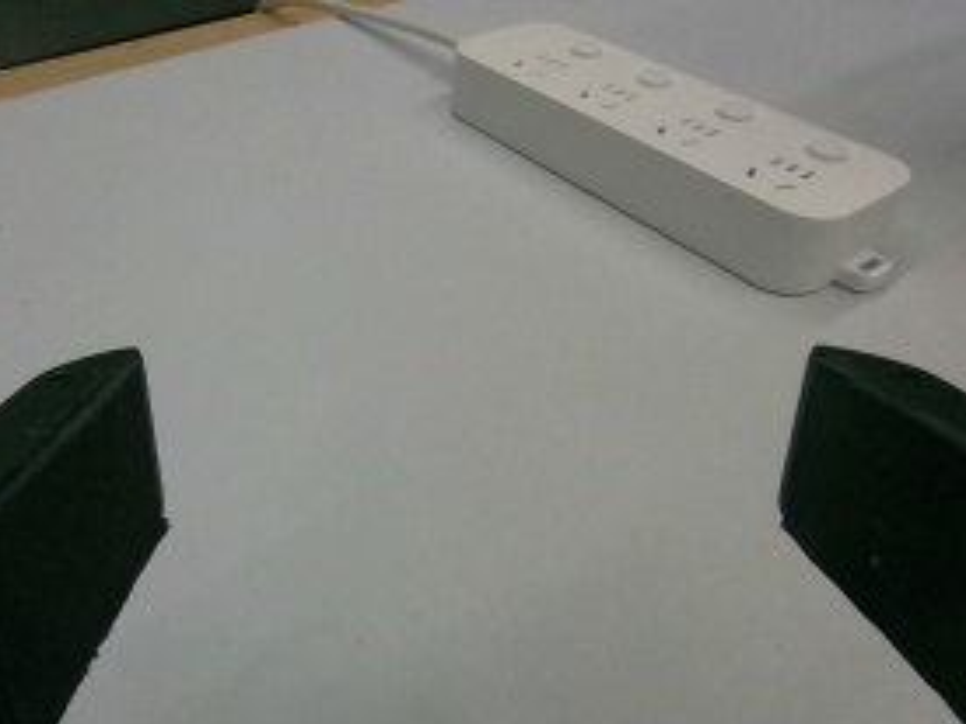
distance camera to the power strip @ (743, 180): 272 millimetres
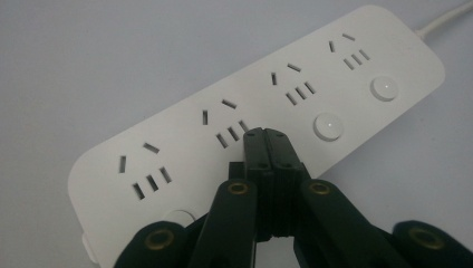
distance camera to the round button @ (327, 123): 119 millimetres
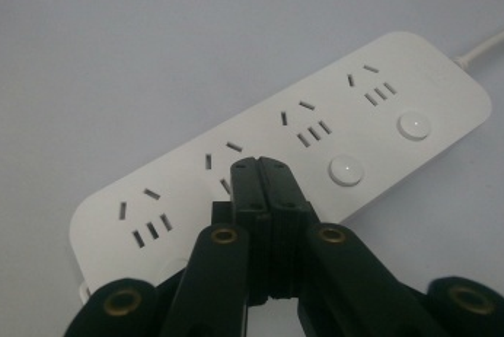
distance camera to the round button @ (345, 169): 137 millimetres
